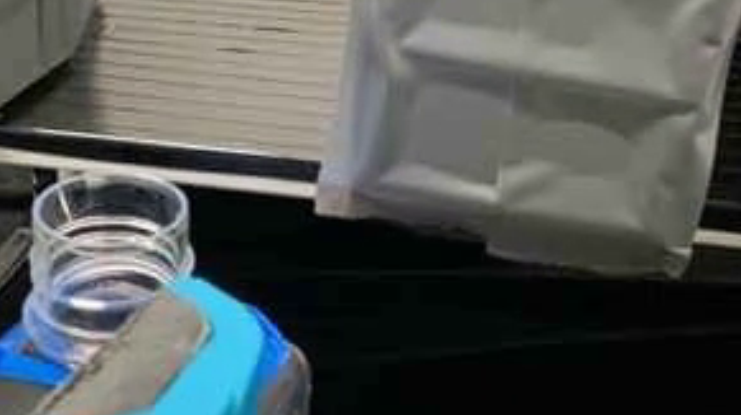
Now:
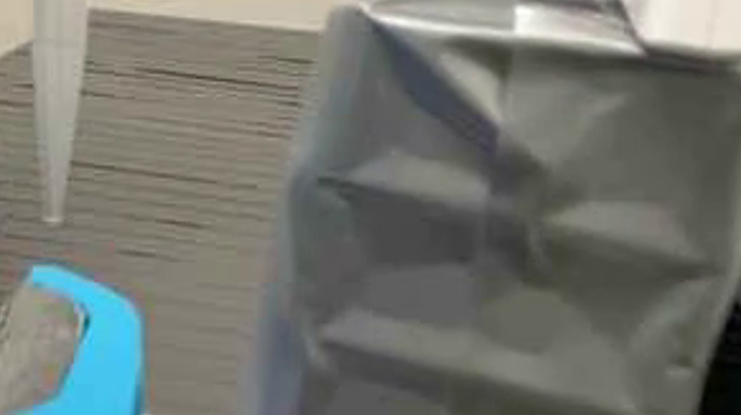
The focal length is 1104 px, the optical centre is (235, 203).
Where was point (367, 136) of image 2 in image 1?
out of view
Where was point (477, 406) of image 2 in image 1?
[535, 98]
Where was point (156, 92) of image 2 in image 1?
out of view
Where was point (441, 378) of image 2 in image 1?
[504, 75]
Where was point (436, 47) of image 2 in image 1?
out of view
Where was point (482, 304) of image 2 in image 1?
[538, 4]
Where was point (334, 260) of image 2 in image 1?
out of view
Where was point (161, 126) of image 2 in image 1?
out of view
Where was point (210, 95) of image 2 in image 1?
out of view
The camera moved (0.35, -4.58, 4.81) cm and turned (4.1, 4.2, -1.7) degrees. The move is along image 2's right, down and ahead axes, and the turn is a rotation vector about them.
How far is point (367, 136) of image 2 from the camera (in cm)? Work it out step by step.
Match in image 1: out of view, so can't triangulate
Depth by eye ≈ 21.3 cm
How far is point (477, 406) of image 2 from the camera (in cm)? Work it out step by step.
Match in image 1: (535, 98)
Lens distortion: small
Corrected for the turn = (535, 98) rotated by (-4.1, -4.2, 1.7) degrees = (450, 186)
Parallax in y = 186 - 406 = -220 px
Pixels from centre = 186 - 203 = -17 px
Depth = (focal length · move down - pixels from centre · move ahead) / parallax = (1104 · (-4.58) - (-17) · 4.81) / (-220) = (-5056.32 - (-81.77)) / (-220) = -4974.55 / (-220) = 22.6 cm
